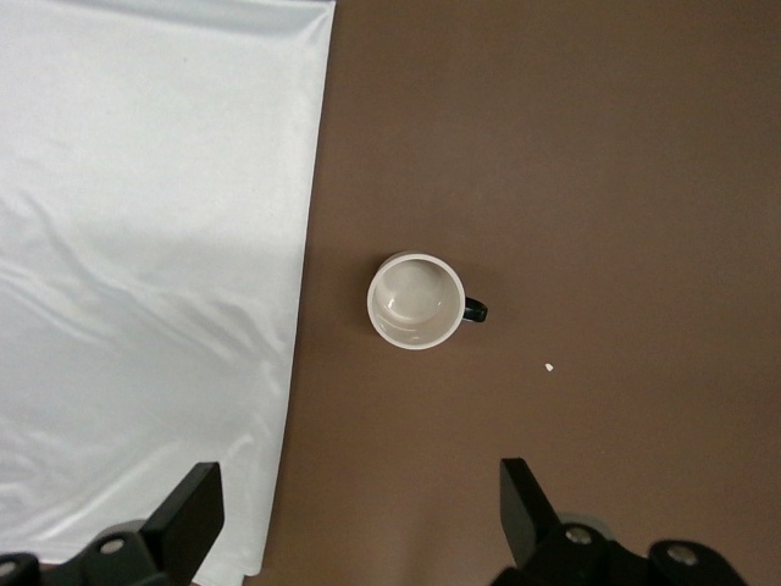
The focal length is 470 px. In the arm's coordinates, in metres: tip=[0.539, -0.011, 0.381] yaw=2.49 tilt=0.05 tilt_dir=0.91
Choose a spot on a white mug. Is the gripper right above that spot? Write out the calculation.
White mug: at (419, 304)
Where the gripper would land: (380, 292)
Error right in the picture ≈ 0.043 m
Error up in the picture ≈ -0.015 m
Picture right, in the arm's axes = (cos(yaw), sin(yaw)) = (cos(2.49), sin(2.49)) = (-0.795, 0.606)
Picture up, in the arm's axes = (-sin(yaw), cos(yaw)) = (-0.606, -0.795)
Move = error right × picture right + error up × picture up = 0.043 × (-0.795, 0.606) + (-0.015) × (-0.606, -0.795) = (-0.025, 0.038) m
Goal = tip + move = (0.539, -0.011) + (-0.025, 0.038) = (0.514, 0.027) m
Length of the move = √((-0.025)² + 0.038²) = 0.045 m
Lined up (within 0.02 m)? 0.045 ≥ 0.02, so no
